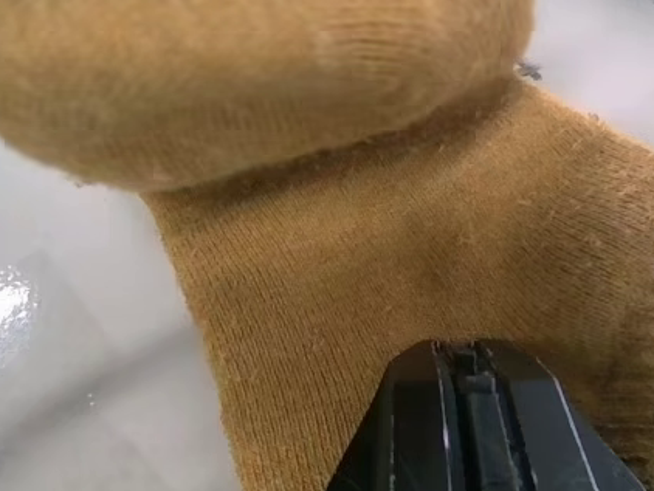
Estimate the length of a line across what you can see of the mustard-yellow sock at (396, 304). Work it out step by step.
Physical size ≈ 7.8 cm
Edges: (222, 420), (640, 145)
Size in pixels = sqrt((640 - 222)^2 + (420 - 145)^2) = 500 px
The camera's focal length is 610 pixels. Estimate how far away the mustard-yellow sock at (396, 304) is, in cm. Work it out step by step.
Depth = focal length * physical size / size in pixels = 610 * 7.8 / 500 = 9.5 cm
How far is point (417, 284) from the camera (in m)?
0.10
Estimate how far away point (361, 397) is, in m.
0.09
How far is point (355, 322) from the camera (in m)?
0.10
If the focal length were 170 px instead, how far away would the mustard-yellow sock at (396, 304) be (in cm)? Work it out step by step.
Depth = focal length * physical size / size in pixels = 170 * 7.8 / 500 = 2.7 cm
